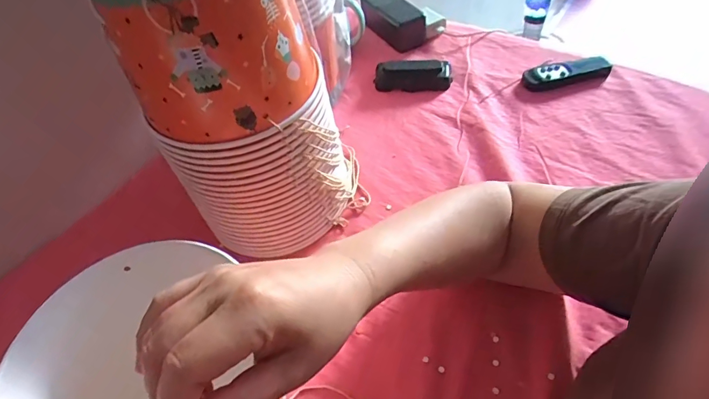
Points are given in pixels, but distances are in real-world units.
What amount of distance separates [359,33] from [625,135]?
38.7 cm

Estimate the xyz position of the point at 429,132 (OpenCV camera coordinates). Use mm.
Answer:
(96, -86, 542)

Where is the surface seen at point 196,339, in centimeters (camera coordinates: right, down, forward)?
(-6.6, 5.9, 17.7)

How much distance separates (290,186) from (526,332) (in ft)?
0.804

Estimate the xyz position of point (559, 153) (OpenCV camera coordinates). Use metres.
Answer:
(0.243, -0.055, 0.500)

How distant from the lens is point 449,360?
361 millimetres

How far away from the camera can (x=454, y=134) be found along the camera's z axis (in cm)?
53.9

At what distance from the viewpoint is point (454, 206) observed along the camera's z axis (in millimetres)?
333

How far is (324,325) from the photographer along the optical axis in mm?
210

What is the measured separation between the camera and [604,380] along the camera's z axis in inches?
11.39

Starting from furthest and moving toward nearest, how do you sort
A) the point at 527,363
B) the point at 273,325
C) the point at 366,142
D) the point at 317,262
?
the point at 366,142, the point at 527,363, the point at 317,262, the point at 273,325

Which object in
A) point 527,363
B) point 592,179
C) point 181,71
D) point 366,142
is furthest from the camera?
point 366,142

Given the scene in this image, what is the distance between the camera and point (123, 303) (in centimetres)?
32.0

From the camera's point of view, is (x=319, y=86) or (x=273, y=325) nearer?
(x=273, y=325)

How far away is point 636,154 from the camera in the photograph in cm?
49.2

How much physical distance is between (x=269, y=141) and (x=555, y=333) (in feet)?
0.952

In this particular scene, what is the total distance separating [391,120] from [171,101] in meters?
0.327

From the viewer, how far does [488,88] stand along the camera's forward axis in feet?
1.933

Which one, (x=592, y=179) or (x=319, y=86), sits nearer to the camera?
(x=319, y=86)

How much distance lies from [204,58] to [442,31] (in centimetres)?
51.2

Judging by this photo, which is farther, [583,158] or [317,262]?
[583,158]

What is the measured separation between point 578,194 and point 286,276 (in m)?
0.233

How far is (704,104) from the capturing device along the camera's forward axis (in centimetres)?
53.1
